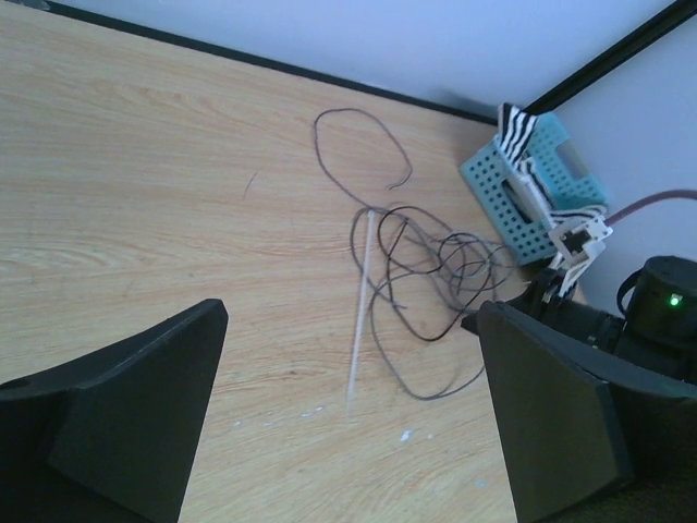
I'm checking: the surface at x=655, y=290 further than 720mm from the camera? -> No
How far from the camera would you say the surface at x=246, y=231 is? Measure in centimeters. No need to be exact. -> 42cm
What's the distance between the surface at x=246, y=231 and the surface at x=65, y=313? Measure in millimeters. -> 169mm
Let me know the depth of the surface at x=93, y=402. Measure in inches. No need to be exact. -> 3in
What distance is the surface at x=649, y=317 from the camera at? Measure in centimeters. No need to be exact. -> 36cm
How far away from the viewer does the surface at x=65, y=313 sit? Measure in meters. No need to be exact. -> 0.30m
